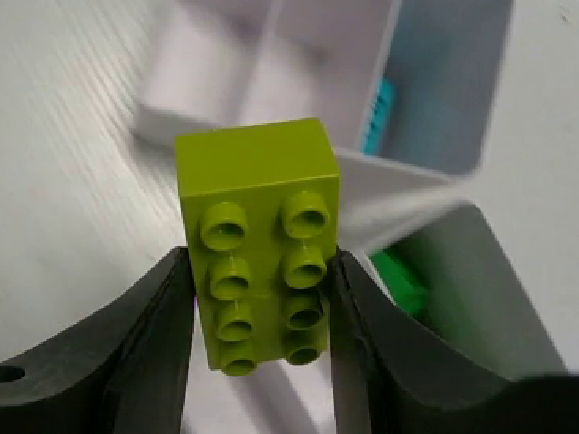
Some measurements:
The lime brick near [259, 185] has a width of 30 mm.
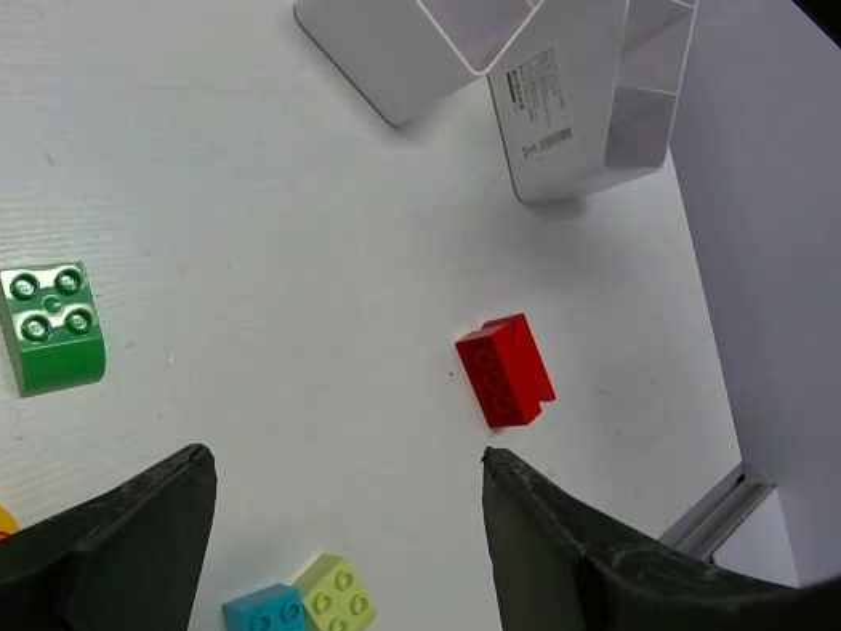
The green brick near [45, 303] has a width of 34 mm.
